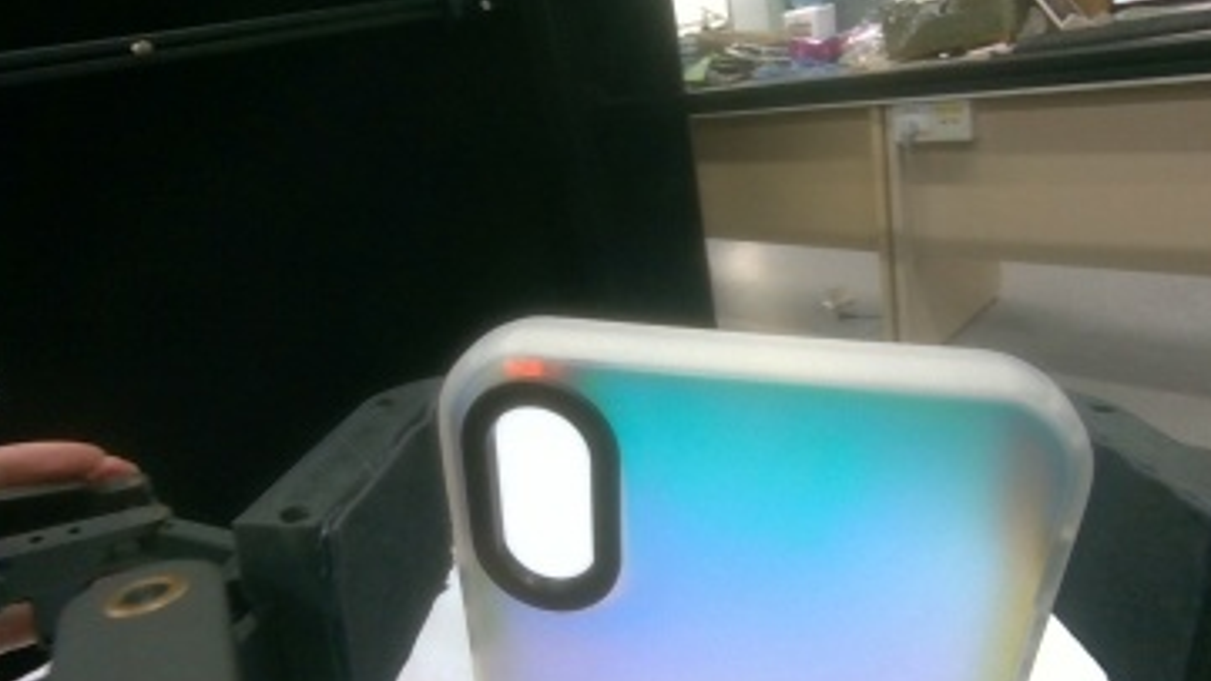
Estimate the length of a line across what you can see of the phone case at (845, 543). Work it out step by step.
True size ≈ 6.8 cm
Endpoints: (454, 543), (1071, 543)
Size in pixels = 1071 - 454 = 617 px
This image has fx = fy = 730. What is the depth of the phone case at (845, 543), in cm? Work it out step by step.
Depth = focal length · true size / size in pixels = 730 · 6.8 / 617 = 8.0 cm
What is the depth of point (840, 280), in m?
2.535
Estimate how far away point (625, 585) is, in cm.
8.3
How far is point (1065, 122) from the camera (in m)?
1.394
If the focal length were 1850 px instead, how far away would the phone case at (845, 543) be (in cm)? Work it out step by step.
Depth = focal length · true size / size in pixels = 1850 · 6.8 / 617 = 20.4 cm
